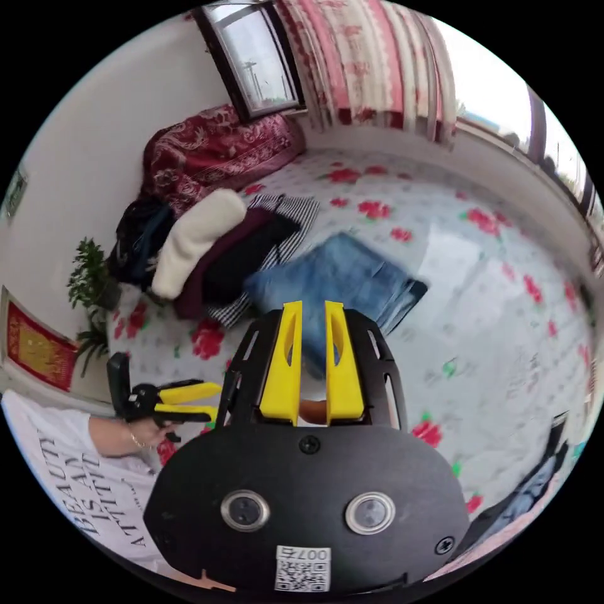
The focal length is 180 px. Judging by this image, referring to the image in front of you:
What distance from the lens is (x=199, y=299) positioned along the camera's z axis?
0.415 m

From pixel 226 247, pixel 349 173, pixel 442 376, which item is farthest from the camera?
pixel 349 173

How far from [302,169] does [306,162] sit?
0.424ft

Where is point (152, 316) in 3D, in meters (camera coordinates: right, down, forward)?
(-0.667, 0.036, 0.612)

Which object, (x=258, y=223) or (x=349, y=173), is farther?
(x=349, y=173)

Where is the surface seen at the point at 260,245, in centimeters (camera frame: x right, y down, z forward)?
(-12.4, -17.7, 47.6)

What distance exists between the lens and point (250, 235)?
1.509 ft

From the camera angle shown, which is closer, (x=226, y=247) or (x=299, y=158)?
(x=226, y=247)

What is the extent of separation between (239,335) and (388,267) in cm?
41.8

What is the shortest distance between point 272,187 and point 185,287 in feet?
2.615

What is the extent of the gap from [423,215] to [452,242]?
165mm

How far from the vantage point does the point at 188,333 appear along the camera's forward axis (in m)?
0.524

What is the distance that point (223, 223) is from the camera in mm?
387

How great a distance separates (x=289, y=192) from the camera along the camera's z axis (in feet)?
2.589

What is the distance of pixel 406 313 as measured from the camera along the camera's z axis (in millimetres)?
387

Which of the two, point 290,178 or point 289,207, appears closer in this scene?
point 289,207

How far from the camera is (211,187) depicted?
2.785 feet

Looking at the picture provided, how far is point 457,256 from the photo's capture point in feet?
1.453

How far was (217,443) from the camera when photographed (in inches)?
1.69

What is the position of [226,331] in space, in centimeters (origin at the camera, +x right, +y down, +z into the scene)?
(-22.8, 7.1, 49.4)

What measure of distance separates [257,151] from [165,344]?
4.048ft

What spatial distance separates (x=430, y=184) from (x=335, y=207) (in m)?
0.582

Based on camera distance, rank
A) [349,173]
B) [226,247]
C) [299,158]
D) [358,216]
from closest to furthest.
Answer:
[226,247] < [358,216] < [349,173] < [299,158]
